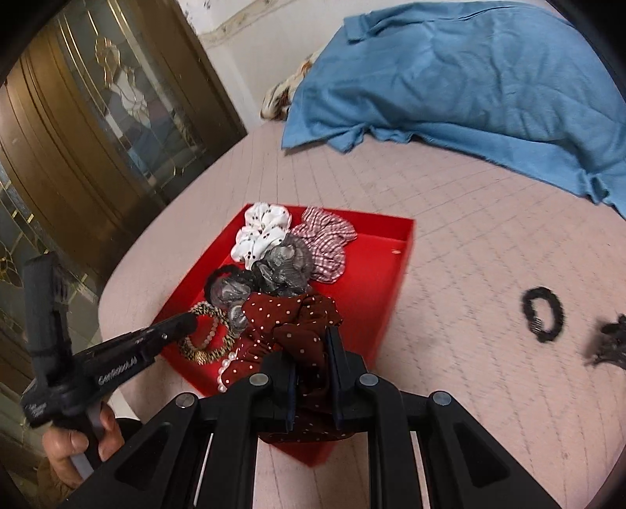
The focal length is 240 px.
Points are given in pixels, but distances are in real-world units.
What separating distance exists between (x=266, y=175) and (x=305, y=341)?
0.442 metres

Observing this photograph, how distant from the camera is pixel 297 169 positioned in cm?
43.3

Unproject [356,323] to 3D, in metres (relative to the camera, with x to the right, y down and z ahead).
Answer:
(0.042, 0.047, 0.207)

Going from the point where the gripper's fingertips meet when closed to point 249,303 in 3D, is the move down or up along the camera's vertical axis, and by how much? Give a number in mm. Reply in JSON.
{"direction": "up", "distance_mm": 18}

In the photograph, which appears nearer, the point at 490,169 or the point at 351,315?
the point at 351,315

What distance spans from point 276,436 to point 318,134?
0.542 m

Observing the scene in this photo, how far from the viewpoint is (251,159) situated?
0.552 metres

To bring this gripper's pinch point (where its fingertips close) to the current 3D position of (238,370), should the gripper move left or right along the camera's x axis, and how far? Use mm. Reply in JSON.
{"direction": "left", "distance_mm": 35}

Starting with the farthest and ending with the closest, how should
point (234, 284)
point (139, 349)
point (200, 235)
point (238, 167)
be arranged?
1. point (238, 167)
2. point (200, 235)
3. point (234, 284)
4. point (139, 349)

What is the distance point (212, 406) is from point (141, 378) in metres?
0.275

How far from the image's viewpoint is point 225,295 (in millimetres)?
209

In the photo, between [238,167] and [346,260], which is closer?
[346,260]

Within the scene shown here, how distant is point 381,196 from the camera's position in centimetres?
31.2

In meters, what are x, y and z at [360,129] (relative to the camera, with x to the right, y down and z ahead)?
(0.105, -0.291, 0.427)

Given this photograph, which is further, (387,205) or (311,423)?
(387,205)

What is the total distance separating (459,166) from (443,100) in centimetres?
13.7

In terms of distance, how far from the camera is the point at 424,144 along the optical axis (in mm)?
377

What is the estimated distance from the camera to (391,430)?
5.1cm

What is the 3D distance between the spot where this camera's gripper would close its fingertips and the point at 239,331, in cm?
9.7

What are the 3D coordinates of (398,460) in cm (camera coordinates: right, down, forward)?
(2.1, 4.5, 4.1)

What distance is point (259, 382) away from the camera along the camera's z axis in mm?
72

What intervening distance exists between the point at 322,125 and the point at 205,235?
1.175 ft

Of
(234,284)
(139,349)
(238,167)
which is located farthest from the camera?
(238,167)

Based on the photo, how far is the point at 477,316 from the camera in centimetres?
17.3

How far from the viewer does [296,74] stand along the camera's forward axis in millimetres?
566

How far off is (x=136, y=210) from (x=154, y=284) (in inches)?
26.04

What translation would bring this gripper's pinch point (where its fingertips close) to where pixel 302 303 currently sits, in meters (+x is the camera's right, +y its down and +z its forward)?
(-0.005, -0.019, 0.001)
